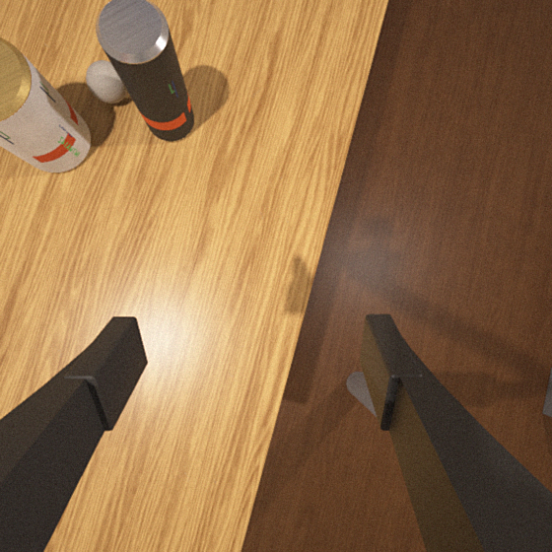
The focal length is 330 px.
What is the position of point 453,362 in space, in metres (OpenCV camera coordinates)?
(0.697, 0.338, 1.282)

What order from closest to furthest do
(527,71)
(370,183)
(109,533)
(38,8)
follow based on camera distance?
(109,533), (38,8), (370,183), (527,71)

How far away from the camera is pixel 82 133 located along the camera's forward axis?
0.34m

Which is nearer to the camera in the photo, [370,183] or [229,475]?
[229,475]

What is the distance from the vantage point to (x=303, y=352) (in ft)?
4.04

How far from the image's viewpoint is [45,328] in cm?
35.0

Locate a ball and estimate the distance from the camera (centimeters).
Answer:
(104, 82), 33.5 centimeters

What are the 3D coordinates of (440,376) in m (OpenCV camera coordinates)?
(0.638, 0.389, 1.274)

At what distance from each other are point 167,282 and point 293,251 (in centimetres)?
14.6

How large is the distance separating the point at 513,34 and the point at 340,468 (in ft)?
6.28

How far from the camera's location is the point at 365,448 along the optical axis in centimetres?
123.1

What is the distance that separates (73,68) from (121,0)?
0.17m

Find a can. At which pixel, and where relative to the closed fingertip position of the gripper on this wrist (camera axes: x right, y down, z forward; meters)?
(147,65), offset (-0.091, -0.180, 0.148)

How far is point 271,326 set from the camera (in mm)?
372

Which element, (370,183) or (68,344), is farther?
(370,183)

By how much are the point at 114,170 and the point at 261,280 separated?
205 millimetres

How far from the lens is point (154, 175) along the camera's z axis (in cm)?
37.0

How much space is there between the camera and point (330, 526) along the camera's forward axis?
1203 millimetres

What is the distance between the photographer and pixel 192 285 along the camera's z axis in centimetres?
36.7
